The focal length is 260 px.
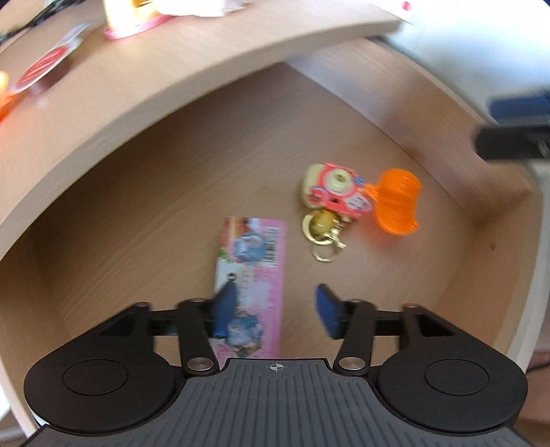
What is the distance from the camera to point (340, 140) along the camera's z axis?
262 millimetres

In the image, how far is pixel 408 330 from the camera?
2.93 inches

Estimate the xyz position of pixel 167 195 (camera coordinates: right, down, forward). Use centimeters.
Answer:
(-9.8, -3.2, 21.3)

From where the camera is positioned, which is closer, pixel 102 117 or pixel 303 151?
pixel 102 117

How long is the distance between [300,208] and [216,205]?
0.238 ft

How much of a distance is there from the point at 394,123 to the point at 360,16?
132 millimetres

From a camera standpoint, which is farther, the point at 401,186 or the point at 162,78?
the point at 401,186

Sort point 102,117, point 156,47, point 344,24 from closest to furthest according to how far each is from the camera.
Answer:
point 102,117, point 156,47, point 344,24

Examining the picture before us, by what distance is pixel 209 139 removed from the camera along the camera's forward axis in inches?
9.49

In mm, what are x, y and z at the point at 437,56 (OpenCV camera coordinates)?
(180, -198, 198)

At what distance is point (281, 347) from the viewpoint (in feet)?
0.588

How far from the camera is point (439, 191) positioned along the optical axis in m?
0.256

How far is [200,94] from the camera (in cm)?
12.4

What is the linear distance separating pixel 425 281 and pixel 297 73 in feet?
0.983

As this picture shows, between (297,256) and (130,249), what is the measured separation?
0.140 meters

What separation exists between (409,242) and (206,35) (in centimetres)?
24.1

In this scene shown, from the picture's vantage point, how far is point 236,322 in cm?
15.8

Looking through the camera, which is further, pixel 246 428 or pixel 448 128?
pixel 448 128

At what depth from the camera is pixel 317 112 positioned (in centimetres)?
27.5

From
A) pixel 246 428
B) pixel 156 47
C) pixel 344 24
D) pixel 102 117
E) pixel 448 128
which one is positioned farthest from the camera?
pixel 448 128

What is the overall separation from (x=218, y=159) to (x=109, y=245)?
0.420 feet

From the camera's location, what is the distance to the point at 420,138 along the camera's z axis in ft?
0.816

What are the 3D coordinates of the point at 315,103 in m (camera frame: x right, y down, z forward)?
(0.045, -0.155, 0.282)
